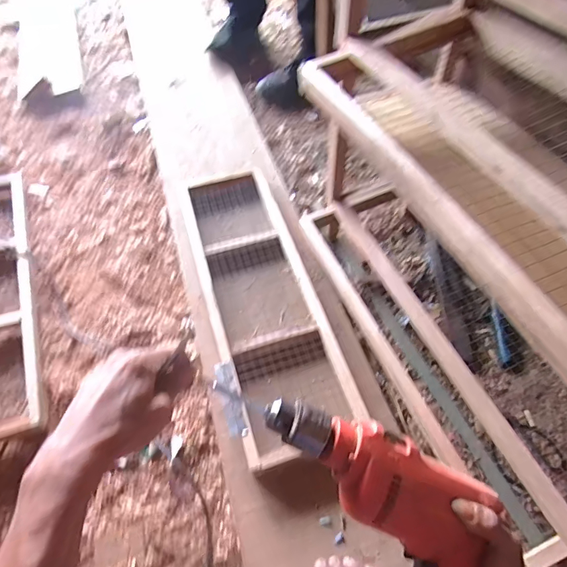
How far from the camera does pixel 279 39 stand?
4.752ft

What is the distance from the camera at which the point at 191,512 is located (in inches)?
24.35

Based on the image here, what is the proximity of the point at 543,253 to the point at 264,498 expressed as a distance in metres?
0.493

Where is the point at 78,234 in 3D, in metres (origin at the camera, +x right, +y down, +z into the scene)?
(-0.468, -0.113, 0.923)

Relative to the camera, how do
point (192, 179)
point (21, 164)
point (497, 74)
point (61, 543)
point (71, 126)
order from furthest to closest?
point (71, 126) → point (21, 164) → point (192, 179) → point (497, 74) → point (61, 543)

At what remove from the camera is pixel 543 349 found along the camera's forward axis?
1.073 ft

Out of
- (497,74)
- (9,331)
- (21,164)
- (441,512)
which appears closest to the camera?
(441,512)

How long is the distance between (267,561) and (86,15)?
6.193 ft

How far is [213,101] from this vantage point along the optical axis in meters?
1.170

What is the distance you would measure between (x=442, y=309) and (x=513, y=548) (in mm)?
496

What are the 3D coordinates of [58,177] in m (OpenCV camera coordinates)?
(-0.580, -0.272, 1.042)

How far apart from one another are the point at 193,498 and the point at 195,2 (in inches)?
70.60

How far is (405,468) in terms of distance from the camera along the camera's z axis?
1.180ft

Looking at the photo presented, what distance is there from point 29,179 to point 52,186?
69 mm

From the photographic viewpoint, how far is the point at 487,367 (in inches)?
28.70

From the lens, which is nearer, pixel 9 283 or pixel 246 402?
pixel 246 402

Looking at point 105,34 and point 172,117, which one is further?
point 105,34

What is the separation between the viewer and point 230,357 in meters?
0.673

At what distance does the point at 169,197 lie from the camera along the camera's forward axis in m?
0.939

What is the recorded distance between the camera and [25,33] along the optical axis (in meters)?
1.509

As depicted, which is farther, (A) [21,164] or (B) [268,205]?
(A) [21,164]

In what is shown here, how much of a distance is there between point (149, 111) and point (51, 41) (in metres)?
0.689

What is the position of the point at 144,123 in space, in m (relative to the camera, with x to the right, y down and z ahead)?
(-0.391, -0.447, 1.134)
